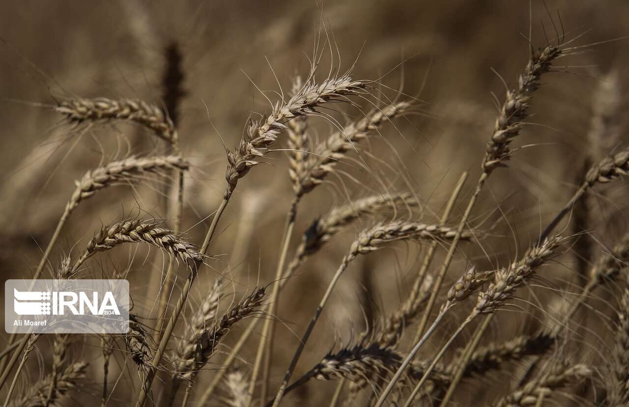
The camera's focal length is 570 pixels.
| the brown wheat ear at (278,119) longest visible dimension (cm) | 7.7 |
| the brown wheat ear at (278,119) grip opening (cm) | 1.2 |
| width of the wheat stalk at (343,146) in scene (cm) | 1.5 |
| true distance the brown wheat ear at (278,119) to the wheat stalk at (343,146) (cm) | 11.5 |
